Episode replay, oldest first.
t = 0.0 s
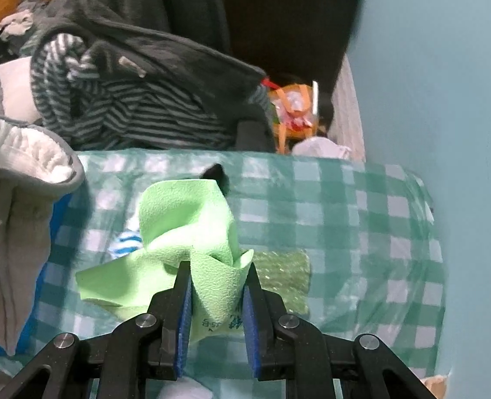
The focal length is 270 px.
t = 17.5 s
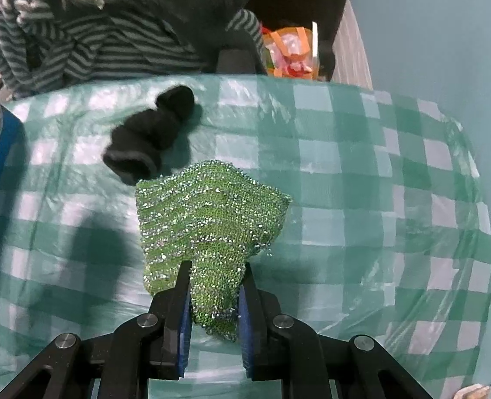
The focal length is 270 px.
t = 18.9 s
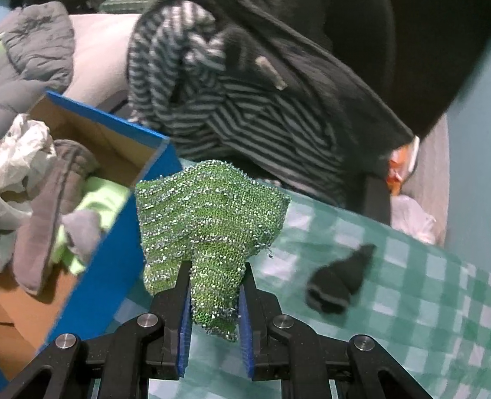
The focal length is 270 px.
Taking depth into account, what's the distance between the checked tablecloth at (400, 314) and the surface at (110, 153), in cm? 43 cm
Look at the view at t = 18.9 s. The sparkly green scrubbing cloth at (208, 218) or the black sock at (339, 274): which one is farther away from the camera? the black sock
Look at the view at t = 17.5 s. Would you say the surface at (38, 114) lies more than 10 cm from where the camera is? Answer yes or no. yes
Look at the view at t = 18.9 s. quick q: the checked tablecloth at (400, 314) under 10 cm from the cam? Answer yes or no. no
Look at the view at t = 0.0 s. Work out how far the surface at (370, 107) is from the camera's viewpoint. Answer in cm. 68 cm
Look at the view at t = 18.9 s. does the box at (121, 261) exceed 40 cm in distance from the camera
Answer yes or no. no
